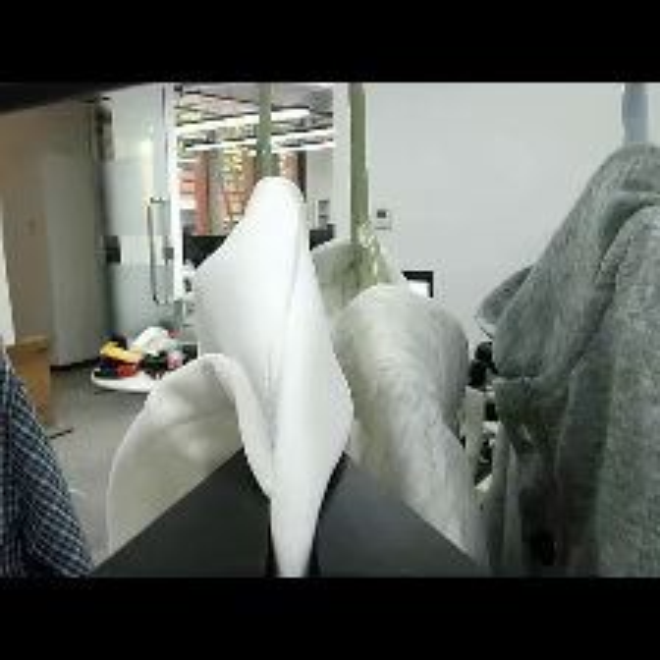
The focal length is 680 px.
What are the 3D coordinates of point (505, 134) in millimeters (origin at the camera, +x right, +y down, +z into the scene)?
(911, -967, 2813)

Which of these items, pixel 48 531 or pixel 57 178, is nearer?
pixel 48 531

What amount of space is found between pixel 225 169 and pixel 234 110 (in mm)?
364

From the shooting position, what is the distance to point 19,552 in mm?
800

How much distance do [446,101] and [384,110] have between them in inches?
10.45

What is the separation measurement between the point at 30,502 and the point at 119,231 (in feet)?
12.399

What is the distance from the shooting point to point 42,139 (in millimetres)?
4345

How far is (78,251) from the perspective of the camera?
14.493 feet

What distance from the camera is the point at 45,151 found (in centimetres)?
434.7

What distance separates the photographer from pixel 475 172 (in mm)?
2854

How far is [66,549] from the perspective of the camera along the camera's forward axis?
816mm

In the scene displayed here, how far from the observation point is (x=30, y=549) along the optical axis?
79.9 centimetres

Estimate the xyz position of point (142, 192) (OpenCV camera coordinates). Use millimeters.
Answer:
(-910, -1100, 4282)

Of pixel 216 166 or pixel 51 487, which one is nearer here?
pixel 51 487

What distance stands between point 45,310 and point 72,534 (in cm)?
377.9

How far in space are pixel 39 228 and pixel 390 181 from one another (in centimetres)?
243.4

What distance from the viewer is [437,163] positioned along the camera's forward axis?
114.24 inches

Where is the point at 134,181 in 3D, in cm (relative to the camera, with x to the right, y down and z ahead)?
(-96.9, -117.9, 429.6)

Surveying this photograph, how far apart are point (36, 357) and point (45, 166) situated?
138.5 centimetres

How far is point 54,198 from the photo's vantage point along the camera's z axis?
435.3 cm

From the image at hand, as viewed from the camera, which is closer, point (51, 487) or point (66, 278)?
point (51, 487)
